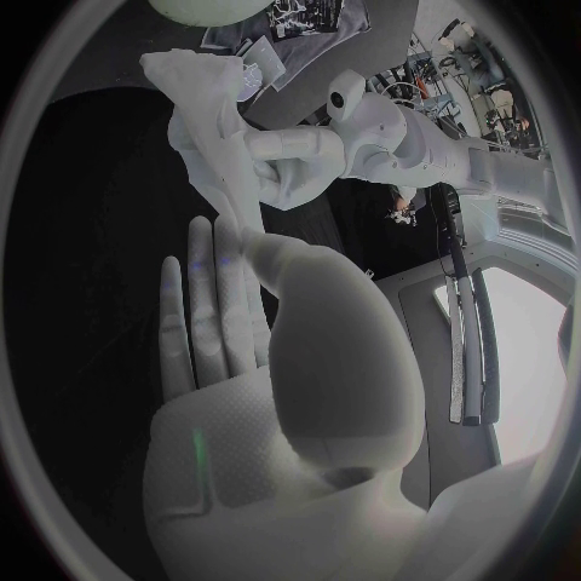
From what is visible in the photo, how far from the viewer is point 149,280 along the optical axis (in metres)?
0.36

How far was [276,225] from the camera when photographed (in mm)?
986
